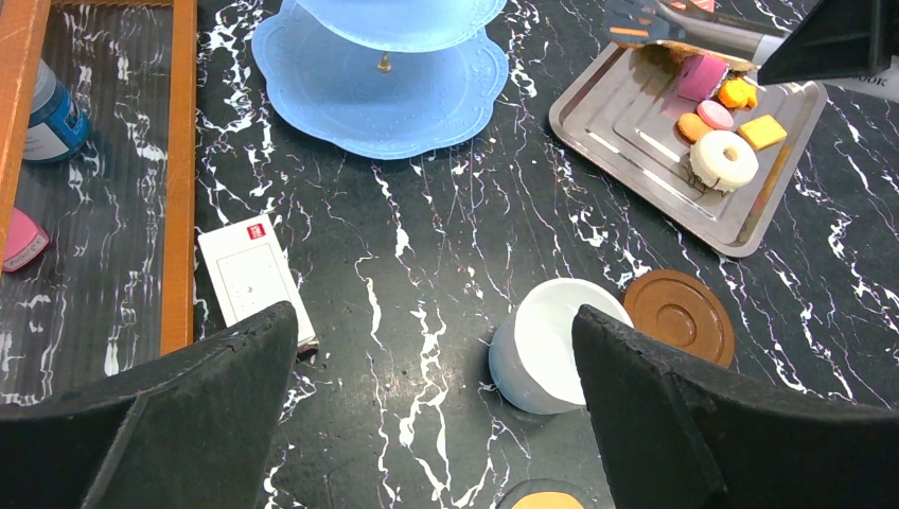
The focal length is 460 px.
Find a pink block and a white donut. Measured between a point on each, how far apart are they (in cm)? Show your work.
Pink block: at (703, 69), depth: about 52.7 cm
White donut: at (722, 154), depth: about 48.2 cm
Offset in the image plane: about 10.9 cm
Depth offset = 52.7 - 48.2 = 4.5 cm
Distance = sqrt(offset in the image plane^2 + depth offset^2) = sqrt(10.9^2 + 4.5^2) = 11.8 cm
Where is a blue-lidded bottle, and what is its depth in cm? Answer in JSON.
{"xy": [57, 121], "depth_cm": 35.4}
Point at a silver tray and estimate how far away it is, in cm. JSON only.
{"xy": [616, 111], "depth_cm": 52.7}
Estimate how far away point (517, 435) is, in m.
0.363
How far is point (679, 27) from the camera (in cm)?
36.8
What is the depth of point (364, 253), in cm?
40.5
